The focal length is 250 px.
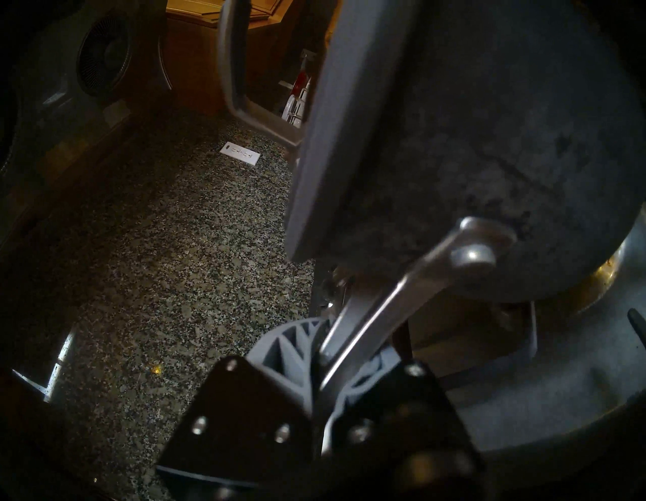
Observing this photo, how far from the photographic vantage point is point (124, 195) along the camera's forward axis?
487 millimetres

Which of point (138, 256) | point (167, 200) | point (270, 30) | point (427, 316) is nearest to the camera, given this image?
point (427, 316)

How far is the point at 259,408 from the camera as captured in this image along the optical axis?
6.3cm

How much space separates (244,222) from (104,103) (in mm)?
489

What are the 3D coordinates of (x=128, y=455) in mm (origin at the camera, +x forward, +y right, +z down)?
(253, -270, 285)

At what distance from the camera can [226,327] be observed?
430 millimetres

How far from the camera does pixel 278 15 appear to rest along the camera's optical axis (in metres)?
1.050

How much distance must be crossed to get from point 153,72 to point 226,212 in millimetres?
562

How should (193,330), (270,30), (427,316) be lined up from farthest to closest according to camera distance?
(270,30) > (193,330) > (427,316)

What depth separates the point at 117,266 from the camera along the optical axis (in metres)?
0.403

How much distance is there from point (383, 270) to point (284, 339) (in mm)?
51

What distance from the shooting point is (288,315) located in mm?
493

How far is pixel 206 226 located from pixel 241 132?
44.8cm

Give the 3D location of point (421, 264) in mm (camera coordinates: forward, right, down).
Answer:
(53, 22, 3)

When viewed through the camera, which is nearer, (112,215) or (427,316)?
(427,316)

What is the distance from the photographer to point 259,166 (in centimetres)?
74.0

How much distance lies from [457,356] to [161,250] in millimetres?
516

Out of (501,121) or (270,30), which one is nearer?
(501,121)

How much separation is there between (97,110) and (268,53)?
0.954 m

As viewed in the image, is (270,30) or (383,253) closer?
(383,253)

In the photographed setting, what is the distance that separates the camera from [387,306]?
0.198ft

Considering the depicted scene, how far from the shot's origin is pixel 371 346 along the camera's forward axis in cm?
6.9

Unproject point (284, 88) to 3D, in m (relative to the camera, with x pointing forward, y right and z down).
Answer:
(1.187, -0.193, -0.840)
